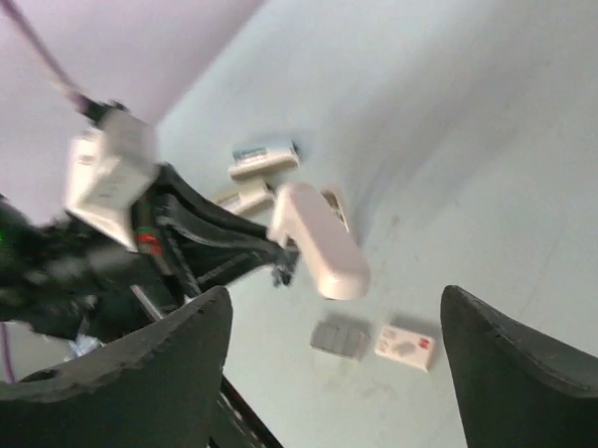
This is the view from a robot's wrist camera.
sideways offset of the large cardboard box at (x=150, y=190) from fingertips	large cardboard box not found
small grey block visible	yes
